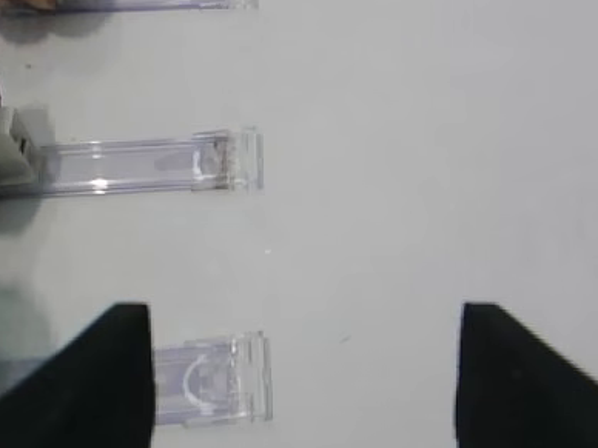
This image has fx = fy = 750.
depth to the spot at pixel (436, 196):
14.8 in.
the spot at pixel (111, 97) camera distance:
16.2 in.
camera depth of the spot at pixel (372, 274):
13.7 in.
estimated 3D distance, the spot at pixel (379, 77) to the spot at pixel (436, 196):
3.5 in.
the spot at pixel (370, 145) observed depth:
15.5 in.
